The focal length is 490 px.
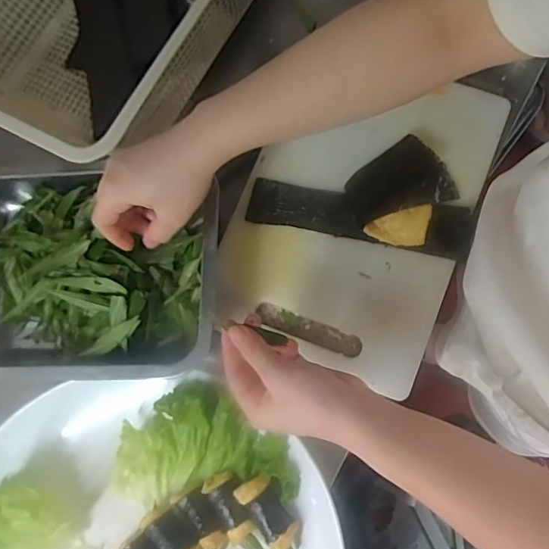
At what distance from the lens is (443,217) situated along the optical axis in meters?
0.438

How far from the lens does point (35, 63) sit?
576 mm

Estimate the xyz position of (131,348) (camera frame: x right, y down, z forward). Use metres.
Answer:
(-0.118, 0.065, 0.471)

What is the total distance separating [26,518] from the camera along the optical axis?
17.74 inches

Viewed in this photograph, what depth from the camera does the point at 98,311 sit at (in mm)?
471

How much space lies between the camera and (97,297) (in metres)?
0.468

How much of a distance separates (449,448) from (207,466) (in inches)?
8.84

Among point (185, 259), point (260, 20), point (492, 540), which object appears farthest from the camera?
point (260, 20)

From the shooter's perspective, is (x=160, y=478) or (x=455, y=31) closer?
(x=455, y=31)

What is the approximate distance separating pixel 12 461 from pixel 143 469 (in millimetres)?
114

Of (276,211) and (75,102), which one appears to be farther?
(75,102)

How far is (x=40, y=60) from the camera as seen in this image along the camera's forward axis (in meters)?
0.579

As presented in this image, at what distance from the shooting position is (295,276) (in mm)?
467

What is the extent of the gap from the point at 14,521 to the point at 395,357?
337 millimetres

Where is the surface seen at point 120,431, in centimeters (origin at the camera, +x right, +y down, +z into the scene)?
(-12.6, 13.7, 47.0)

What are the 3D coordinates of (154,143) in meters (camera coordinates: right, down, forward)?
(-0.081, -0.096, 0.387)

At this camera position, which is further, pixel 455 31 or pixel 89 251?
pixel 89 251

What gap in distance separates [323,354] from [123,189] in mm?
215

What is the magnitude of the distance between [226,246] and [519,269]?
0.871 feet

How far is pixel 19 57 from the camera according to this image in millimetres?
567

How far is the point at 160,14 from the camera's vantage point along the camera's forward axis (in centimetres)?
53.7

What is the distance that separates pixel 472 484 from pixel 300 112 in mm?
282

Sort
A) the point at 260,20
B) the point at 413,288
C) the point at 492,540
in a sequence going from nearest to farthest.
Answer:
1. the point at 492,540
2. the point at 413,288
3. the point at 260,20
